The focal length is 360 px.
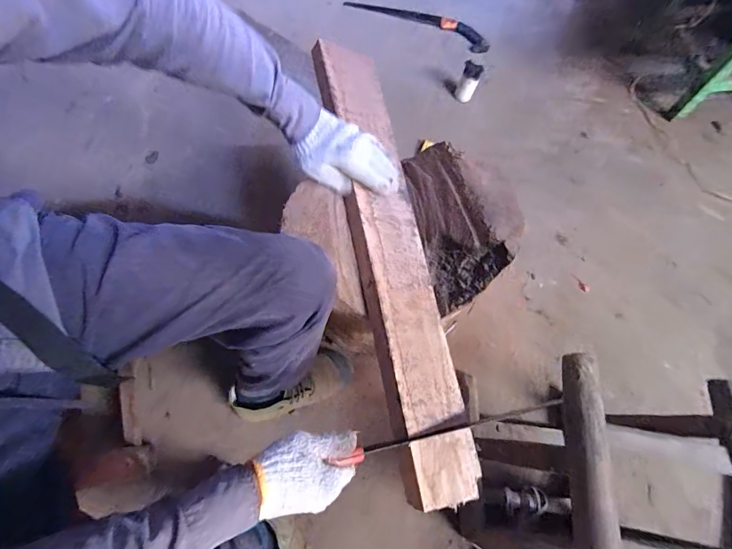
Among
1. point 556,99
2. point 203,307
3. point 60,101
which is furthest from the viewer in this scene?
point 556,99

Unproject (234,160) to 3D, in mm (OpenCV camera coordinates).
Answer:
(-395, -341, 1048)

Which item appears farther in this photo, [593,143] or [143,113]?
[593,143]

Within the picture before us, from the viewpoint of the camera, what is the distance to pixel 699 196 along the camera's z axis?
1.047 m

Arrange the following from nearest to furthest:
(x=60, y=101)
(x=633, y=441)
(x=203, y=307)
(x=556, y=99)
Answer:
(x=203, y=307) < (x=633, y=441) < (x=60, y=101) < (x=556, y=99)

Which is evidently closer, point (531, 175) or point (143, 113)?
point (143, 113)

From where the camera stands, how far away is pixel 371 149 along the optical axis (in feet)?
1.836

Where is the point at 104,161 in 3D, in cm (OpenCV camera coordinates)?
(-73.5, -31.8, 96.0)

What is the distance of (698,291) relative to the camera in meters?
0.947

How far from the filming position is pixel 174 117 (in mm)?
973

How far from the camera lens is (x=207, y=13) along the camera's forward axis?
372mm

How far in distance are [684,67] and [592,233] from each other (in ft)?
2.198

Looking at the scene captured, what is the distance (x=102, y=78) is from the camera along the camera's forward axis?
0.890 meters

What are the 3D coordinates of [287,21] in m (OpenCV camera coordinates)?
(-0.306, -0.984, 1.360)

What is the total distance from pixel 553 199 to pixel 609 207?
146 millimetres

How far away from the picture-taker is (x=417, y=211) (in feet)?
2.044

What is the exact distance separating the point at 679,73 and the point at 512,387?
1147 millimetres

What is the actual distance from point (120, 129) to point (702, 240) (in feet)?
5.216

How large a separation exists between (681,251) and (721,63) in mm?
588

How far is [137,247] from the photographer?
381mm

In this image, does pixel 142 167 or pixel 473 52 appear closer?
pixel 142 167

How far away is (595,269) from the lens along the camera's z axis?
0.978 metres

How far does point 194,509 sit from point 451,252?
46.2cm
